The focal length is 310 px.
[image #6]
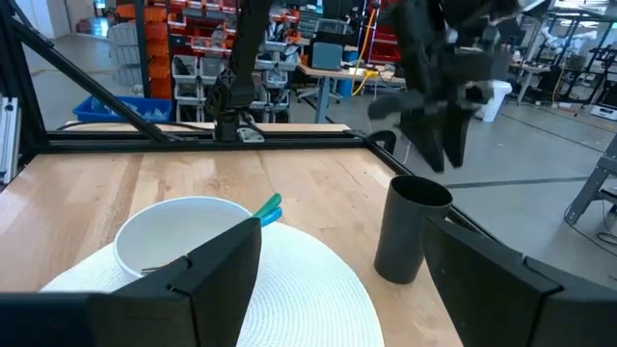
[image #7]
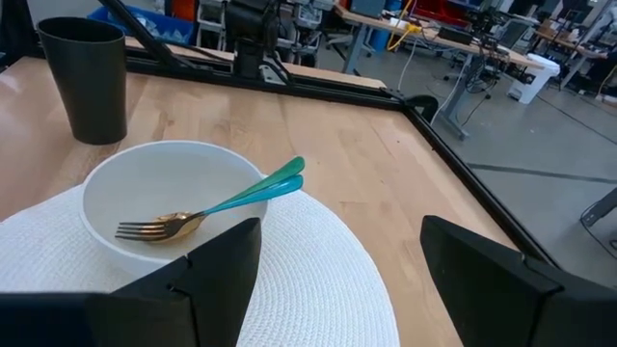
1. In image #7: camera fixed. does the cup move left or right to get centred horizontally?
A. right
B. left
A
